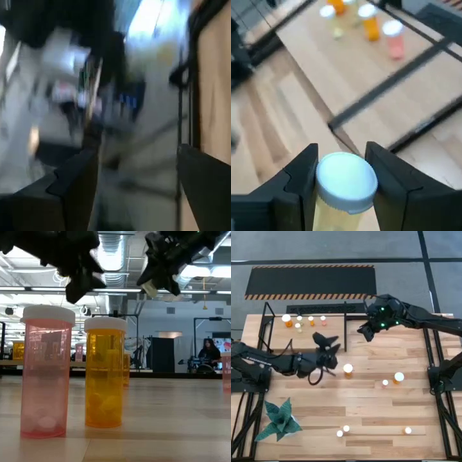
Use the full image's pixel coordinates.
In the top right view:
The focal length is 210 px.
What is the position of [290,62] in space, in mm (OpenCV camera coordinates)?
(-142, -134, 513)

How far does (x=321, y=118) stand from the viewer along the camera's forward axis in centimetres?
41.3

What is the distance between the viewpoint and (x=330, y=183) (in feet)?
0.26

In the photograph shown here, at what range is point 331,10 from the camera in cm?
45.9

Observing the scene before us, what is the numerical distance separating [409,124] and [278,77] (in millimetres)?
342

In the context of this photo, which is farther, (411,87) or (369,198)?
(411,87)

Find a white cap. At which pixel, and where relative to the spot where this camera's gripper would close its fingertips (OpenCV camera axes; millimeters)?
(346, 181), offset (4, 8, -27)

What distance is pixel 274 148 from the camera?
417 mm

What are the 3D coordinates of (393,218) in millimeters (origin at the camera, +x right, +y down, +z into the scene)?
(16, 36, 75)

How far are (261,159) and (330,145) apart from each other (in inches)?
6.05

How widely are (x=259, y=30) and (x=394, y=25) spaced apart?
44.8 cm

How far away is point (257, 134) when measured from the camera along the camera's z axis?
1.465ft

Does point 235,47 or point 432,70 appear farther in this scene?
point 235,47

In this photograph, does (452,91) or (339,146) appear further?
(339,146)

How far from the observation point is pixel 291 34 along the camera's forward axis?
480mm

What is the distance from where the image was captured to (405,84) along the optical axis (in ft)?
1.11

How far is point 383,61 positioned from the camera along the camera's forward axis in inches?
14.54
